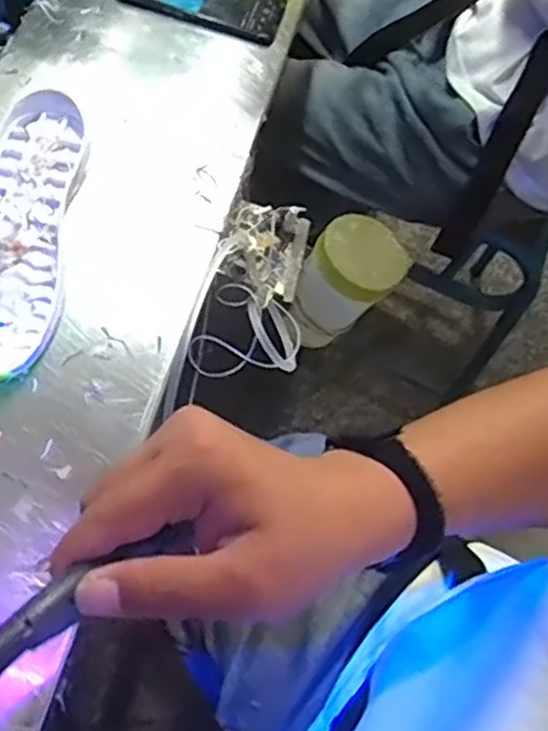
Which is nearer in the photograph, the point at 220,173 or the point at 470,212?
the point at 220,173

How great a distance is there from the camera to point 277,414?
1.266 meters

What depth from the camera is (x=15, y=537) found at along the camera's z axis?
428mm

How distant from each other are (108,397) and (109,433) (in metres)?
0.024

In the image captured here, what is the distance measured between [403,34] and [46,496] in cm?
70.7

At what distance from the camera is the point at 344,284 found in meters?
0.584

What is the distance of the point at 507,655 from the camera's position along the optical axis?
39.4 cm

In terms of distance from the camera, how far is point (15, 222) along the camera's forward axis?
49.5 centimetres

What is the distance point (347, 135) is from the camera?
2.651ft

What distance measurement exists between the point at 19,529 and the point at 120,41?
433mm

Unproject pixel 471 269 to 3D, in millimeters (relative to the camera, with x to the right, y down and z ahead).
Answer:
(382, -195, 1432)

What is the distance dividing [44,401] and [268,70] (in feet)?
1.207

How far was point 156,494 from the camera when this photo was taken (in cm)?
28.6

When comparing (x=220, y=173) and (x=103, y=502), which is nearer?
(x=103, y=502)

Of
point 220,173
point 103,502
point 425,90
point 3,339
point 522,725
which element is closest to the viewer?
point 103,502

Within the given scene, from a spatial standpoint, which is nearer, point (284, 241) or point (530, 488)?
point (530, 488)

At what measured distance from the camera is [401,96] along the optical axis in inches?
31.15

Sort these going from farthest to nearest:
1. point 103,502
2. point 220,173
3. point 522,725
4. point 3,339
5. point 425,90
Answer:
point 425,90 → point 220,173 → point 3,339 → point 522,725 → point 103,502

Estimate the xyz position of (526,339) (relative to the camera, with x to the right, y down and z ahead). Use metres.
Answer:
(0.472, -0.058, 1.422)

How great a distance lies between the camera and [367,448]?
353 mm

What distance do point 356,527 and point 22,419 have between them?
0.805 feet

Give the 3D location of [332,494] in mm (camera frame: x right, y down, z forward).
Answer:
(23, 54, 319)

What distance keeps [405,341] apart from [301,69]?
0.647m
